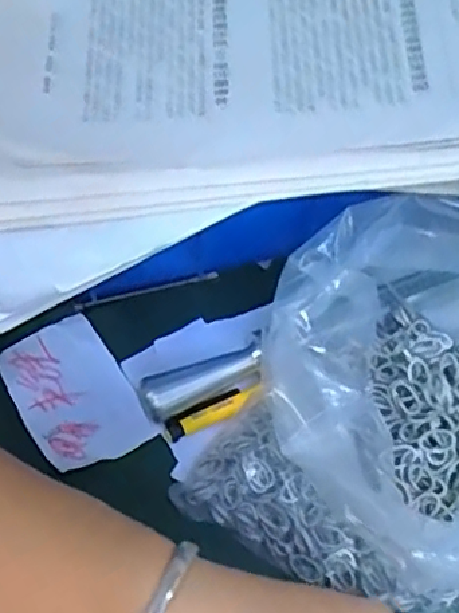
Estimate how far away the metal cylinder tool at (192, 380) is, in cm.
35.2
